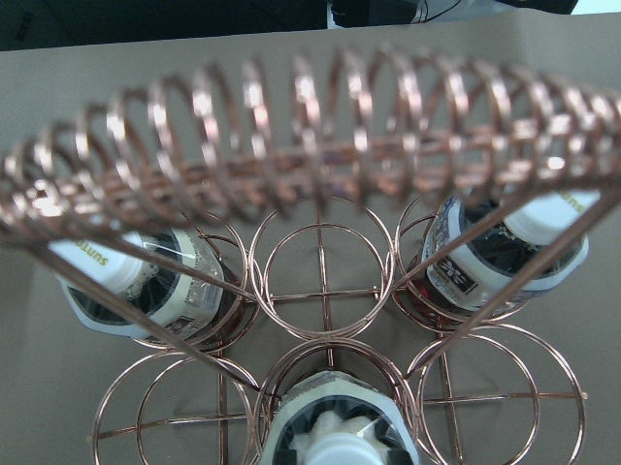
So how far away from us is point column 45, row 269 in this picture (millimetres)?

Approximately 386 millimetres.

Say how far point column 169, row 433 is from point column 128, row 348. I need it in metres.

Looks like 0.074 metres.

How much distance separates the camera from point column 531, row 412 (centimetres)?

Approximately 33.5 centimetres.

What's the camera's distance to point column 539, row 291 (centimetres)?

Roughly 19.9 centimetres from the viewpoint.

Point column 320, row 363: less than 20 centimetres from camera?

No

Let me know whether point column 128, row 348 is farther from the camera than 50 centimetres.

No

